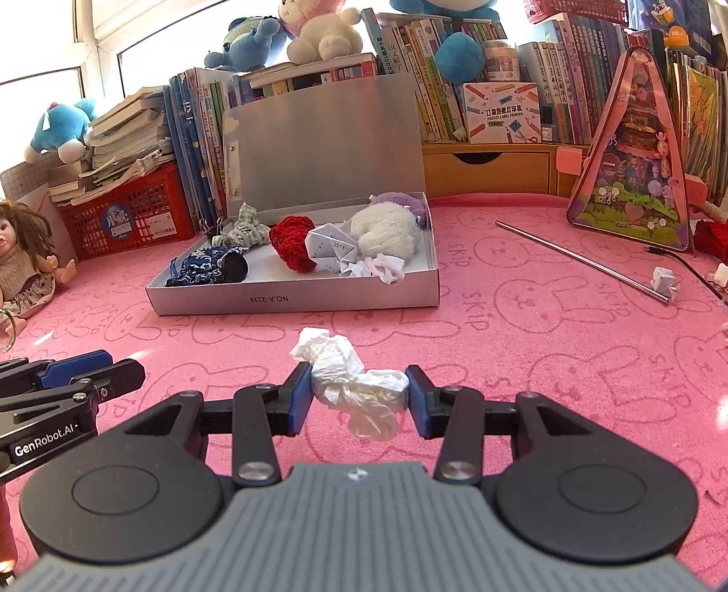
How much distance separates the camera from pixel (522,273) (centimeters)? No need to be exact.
31 centimeters

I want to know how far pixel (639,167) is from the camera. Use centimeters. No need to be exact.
30 centimeters

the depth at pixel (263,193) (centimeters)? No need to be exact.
51 centimeters

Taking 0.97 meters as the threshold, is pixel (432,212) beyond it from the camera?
No

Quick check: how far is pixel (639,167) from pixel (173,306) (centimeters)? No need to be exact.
56 centimeters

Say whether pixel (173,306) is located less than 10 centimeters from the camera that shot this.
No

